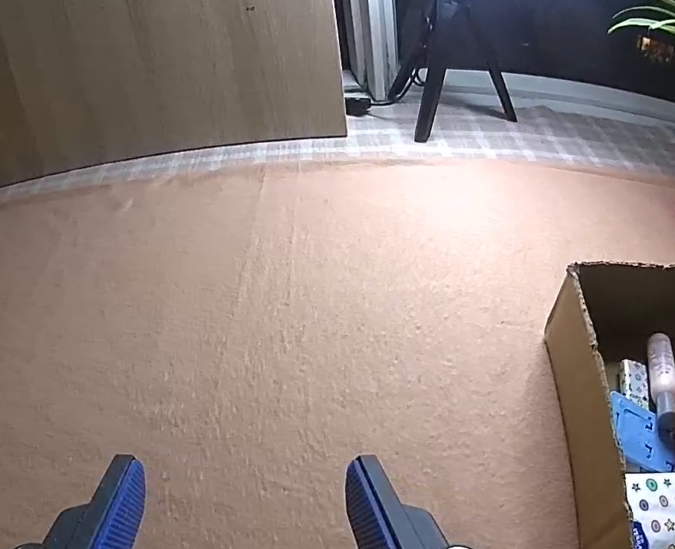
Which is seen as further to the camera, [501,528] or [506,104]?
[506,104]

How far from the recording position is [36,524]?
215mm

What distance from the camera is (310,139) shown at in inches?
20.18

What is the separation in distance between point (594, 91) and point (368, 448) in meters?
0.617

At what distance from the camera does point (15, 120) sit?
1.550ft

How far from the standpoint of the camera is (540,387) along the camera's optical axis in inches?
11.03

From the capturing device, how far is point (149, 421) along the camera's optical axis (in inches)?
10.64

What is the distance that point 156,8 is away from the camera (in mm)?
420

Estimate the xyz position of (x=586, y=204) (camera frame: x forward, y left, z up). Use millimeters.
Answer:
(416, -246, 75)

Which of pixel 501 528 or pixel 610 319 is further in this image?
pixel 610 319

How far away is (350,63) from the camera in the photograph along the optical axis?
23.18 inches

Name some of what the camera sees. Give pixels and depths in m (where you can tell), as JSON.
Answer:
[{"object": "cardboard box", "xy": [567, 349], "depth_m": 0.261}, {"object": "dotted tissue pack", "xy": [671, 522]}, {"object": "small bottle", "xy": [661, 365]}, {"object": "wood board", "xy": [119, 11], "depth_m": 0.417}]

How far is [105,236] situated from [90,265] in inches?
1.61

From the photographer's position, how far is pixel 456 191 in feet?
1.400

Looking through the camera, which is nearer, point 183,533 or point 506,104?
point 183,533

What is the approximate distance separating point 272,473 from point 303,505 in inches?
1.04

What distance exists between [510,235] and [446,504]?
0.769 ft

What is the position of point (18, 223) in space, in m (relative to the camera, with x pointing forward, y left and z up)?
(0.446, 0.355, 0.071)
